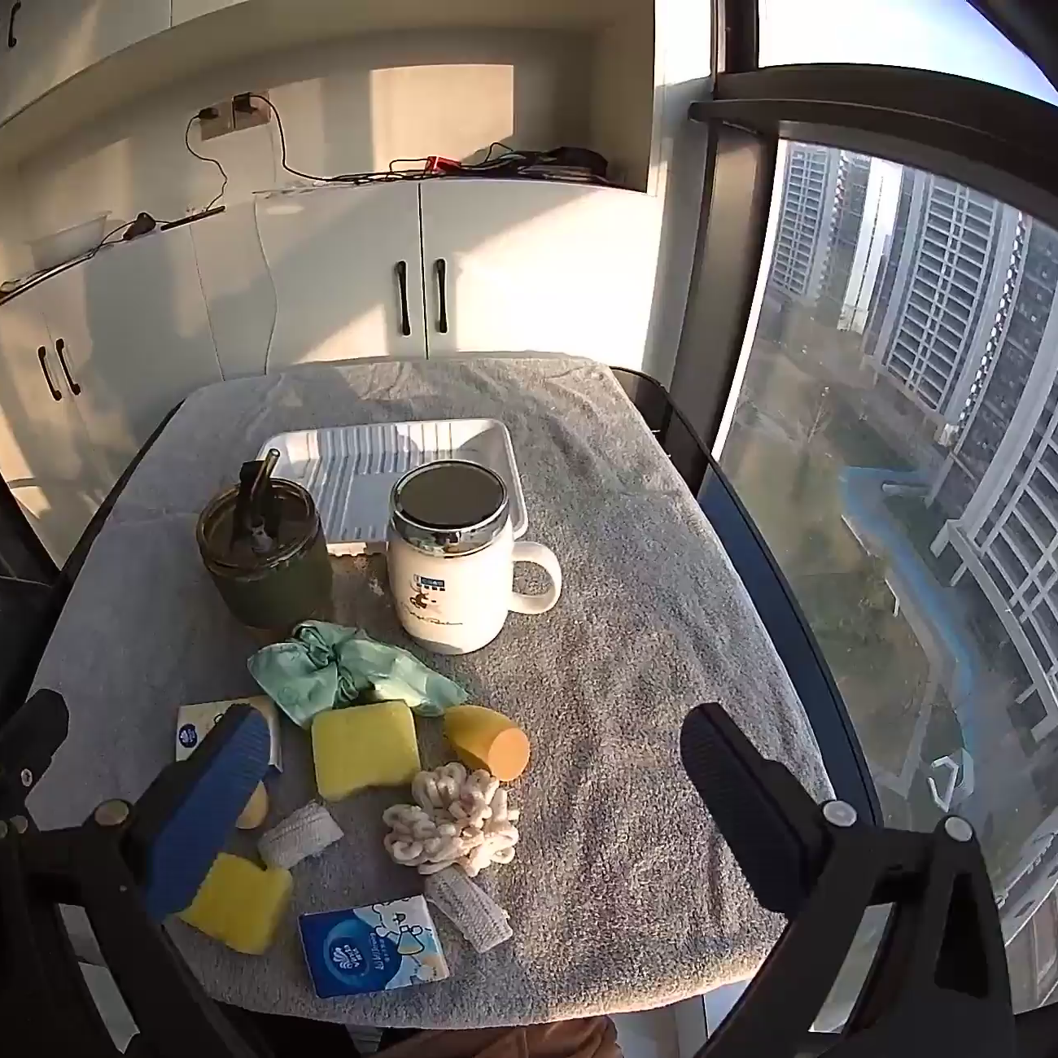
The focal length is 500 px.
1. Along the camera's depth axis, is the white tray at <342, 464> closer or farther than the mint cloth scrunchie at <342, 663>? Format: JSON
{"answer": "farther"}
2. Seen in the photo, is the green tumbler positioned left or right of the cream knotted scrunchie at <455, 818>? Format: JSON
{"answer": "left"}
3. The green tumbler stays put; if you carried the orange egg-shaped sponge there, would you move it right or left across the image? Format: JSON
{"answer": "left"}
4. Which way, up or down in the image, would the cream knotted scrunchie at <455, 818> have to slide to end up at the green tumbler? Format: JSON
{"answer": "up"}
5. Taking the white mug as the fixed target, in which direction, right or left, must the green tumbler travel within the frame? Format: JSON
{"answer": "right"}
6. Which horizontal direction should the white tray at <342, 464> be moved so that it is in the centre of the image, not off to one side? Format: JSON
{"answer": "right"}
